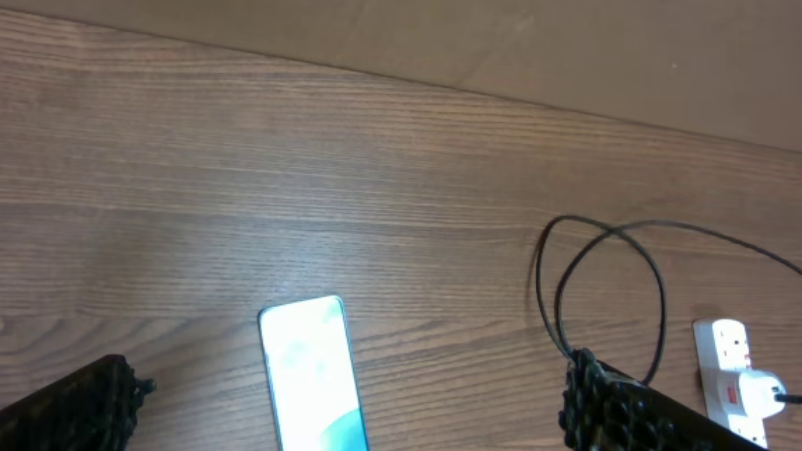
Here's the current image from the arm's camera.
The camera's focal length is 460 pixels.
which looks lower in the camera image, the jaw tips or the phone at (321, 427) The phone at (321, 427).
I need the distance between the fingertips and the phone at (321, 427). 32.9 centimetres.
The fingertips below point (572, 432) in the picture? No.
